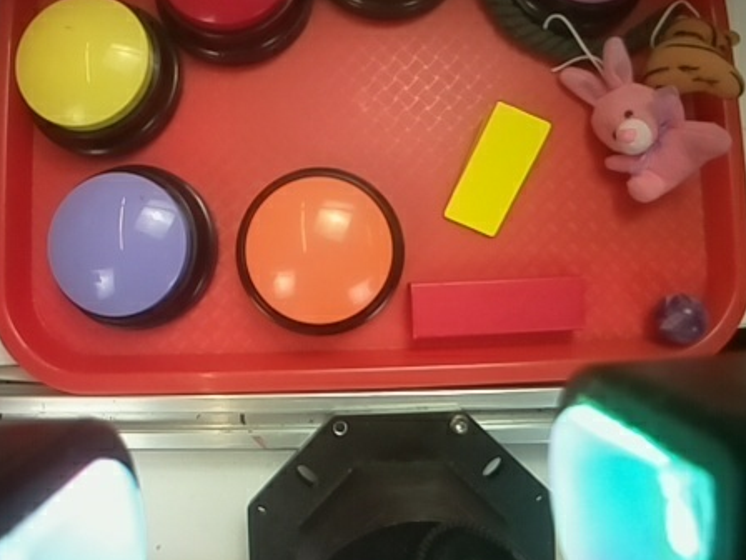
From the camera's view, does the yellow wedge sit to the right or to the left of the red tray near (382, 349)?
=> Right.
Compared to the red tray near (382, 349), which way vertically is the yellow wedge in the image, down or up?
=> Up.
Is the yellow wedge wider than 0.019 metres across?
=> Yes.
